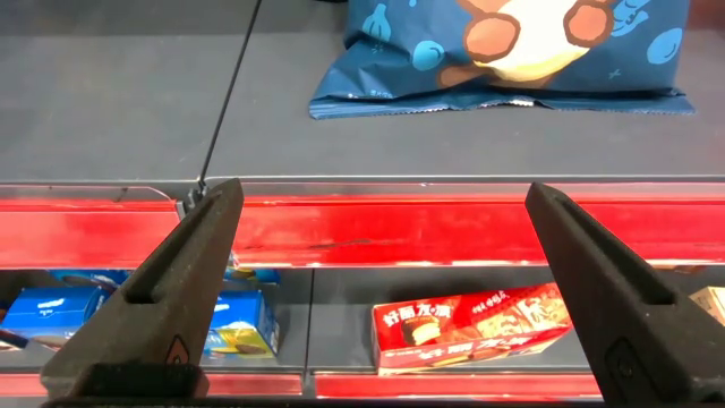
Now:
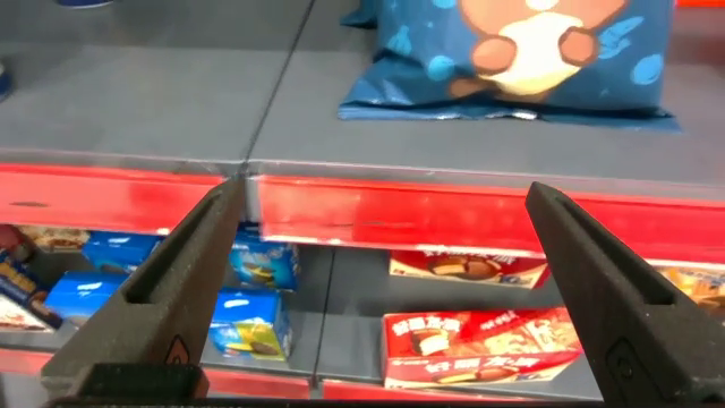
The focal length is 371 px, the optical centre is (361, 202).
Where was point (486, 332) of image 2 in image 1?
[478, 315]
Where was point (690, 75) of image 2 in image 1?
[694, 42]
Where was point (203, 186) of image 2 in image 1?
[153, 212]
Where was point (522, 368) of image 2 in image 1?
[514, 346]
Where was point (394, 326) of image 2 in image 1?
[385, 317]
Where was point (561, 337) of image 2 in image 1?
[552, 313]
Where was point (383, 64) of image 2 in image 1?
[358, 50]
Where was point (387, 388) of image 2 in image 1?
[381, 376]
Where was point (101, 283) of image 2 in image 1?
[64, 299]
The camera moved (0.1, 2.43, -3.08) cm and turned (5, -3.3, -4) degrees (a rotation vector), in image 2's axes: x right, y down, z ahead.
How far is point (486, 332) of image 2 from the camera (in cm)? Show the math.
Match in image 1: (478, 315)
Lens distortion: small
Corrected for the turn = (478, 315) rotated by (-5, 3.3, 4) degrees = (496, 363)
Shift in y = 363 − 332 = 31 px
Pixels from centre = 363 − 202 = 161 px
Depth = (focal length × move down − pixels from centre × move ahead) ÷ shift = (371 × 2.43 − 161 × (-3.08)) ÷ 31 = (901.53 − (-495.88)) ÷ 31 = 1397.41 ÷ 31 = 45.1 cm
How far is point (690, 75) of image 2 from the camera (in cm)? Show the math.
Match in image 1: (694, 42)
Lens distortion: small
Corrected for the turn = (694, 42) rotated by (-5, 3.3, 4) degrees = (733, 96)
Shift in x = 733 − 690 = 43 px
Pixels from centre = 733 − 361 = 372 px
Depth = (focal length × move right − pixels from centre × move ahead) ÷ shift = (371 × 0.1 − 372 × (-3.08)) ÷ 43 = (37.1 − (-1145.76)) ÷ 43 = 1182.86 ÷ 43 = 27.5 cm
